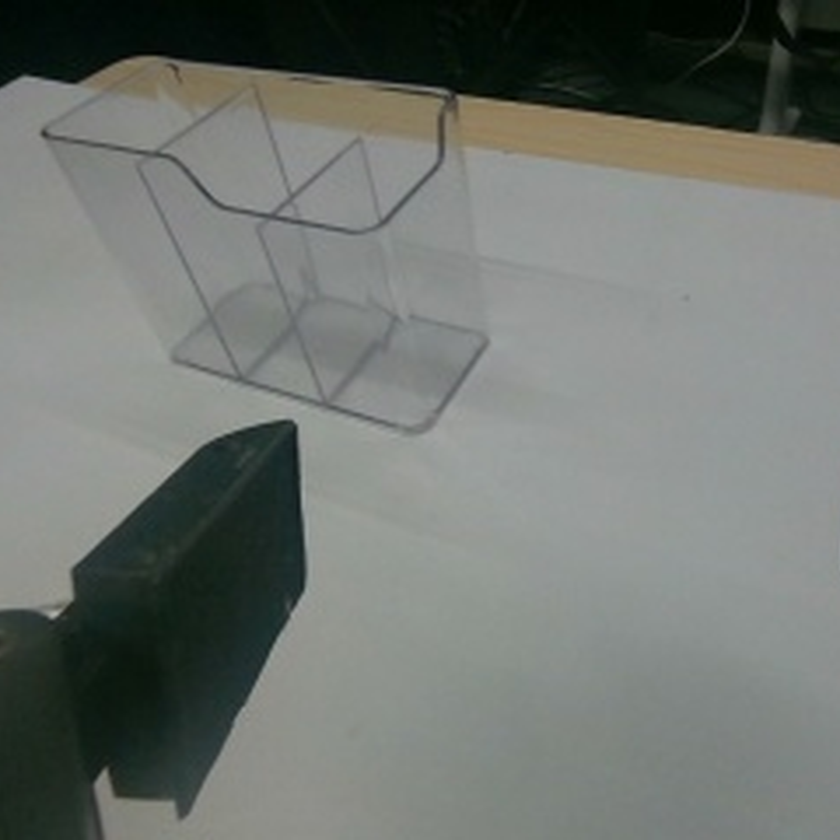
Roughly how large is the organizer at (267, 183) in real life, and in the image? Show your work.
Actual size: about 13.2 cm
Opposite edges: (97, 224), (476, 266)
Size in the image = sqrt((476 - 97)^2 + (266 - 224)^2) = 381 px
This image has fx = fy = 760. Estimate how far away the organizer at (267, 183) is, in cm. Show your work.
Depth = focal length * actual size / size in the image = 760 * 13.2 / 381 = 26.3 cm
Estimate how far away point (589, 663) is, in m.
0.21
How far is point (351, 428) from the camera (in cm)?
28.1
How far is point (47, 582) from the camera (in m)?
0.24
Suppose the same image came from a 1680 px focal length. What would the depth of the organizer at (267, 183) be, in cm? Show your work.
Depth = focal length * actual size / size in the image = 1680 * 13.2 / 381 = 58.2 cm
